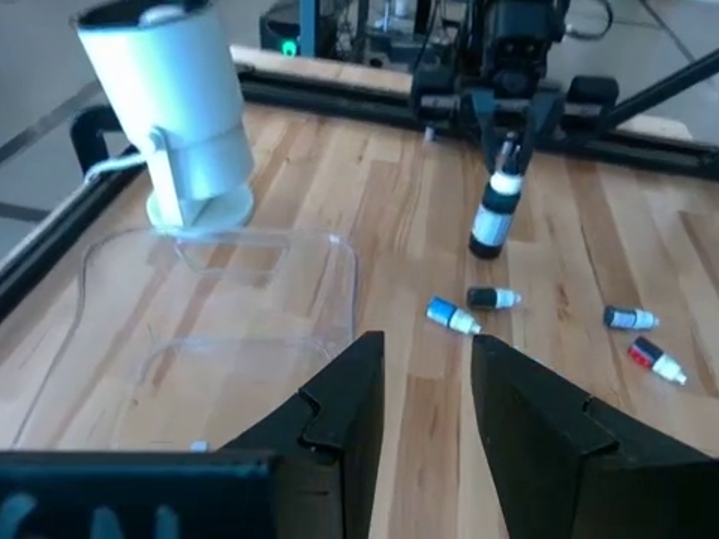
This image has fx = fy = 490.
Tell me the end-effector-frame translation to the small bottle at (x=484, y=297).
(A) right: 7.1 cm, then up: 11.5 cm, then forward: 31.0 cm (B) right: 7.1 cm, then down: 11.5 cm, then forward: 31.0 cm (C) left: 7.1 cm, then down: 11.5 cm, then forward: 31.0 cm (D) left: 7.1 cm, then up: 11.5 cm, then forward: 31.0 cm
B

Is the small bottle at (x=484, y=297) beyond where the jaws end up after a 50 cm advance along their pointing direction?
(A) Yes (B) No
B

